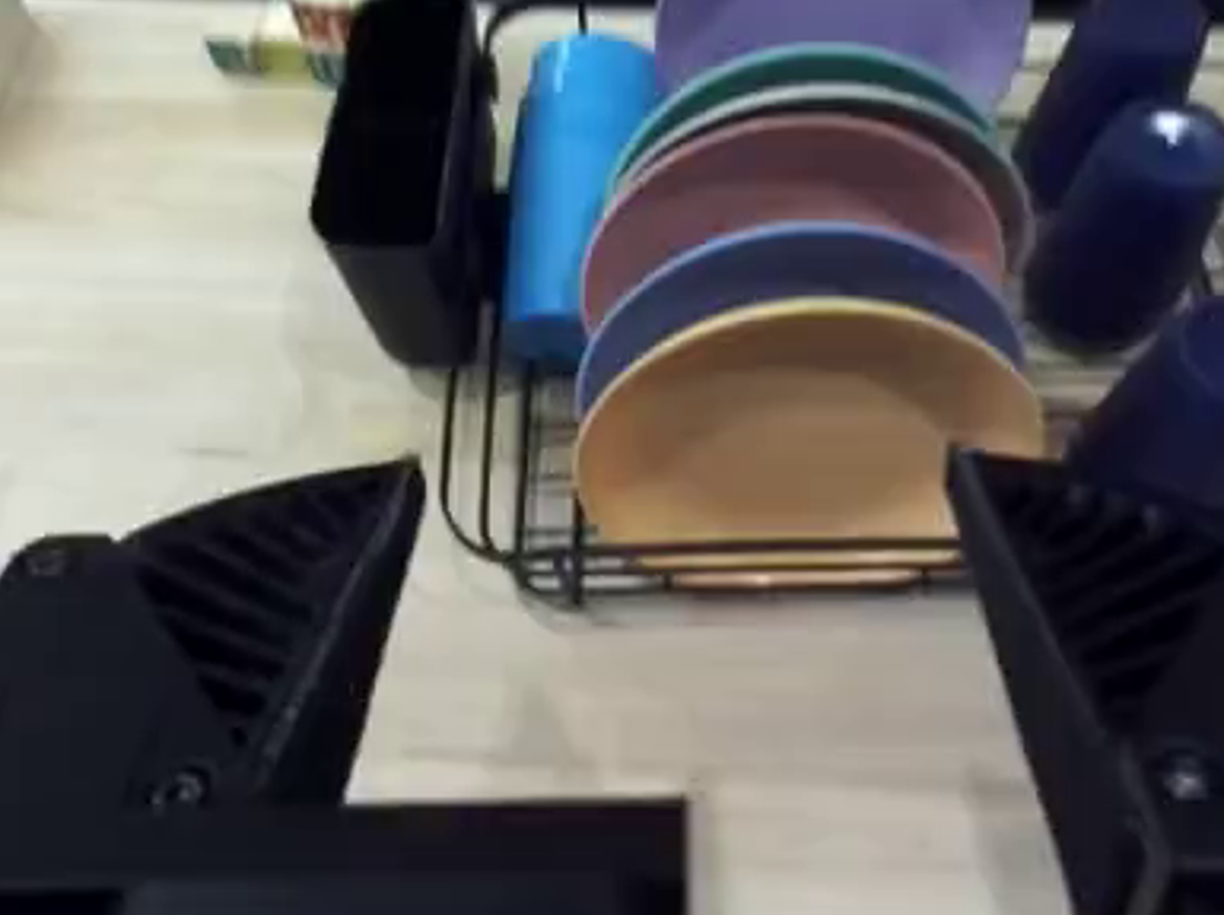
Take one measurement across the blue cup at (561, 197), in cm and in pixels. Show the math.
Physical size ≈ 16.1 cm
Edge pixels: (514, 352), (610, 36)
Size in the image = sqrt((610 - 514)^2 + (352 - 36)^2) = 330 px
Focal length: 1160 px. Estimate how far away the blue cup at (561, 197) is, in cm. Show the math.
Distance = focal length * physical size / size in the image = 1160 * 16.1 / 330 = 56.6 cm
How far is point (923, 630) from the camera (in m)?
0.50
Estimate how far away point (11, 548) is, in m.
0.52
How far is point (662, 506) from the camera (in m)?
0.48
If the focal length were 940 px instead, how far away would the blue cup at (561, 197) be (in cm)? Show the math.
Distance = focal length * physical size / size in the image = 940 * 16.1 / 330 = 45.9 cm
